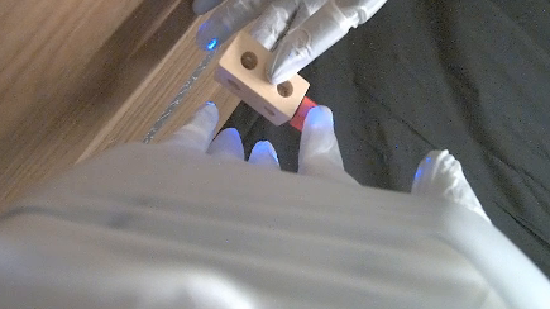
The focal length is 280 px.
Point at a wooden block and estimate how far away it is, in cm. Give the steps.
Position in the image: (240, 75)
Endpoints: (225, 52), (298, 107)
Size in the image = √((298 - 225)² + (107 - 52)²) = 91 px
Physical size ≈ 6.0 cm
Depth = focal length · physical size / size in the image = 280 · 6.0 / 91 = 18.5 cm
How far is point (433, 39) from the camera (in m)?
0.697
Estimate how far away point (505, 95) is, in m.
0.689
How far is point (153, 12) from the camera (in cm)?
23.0
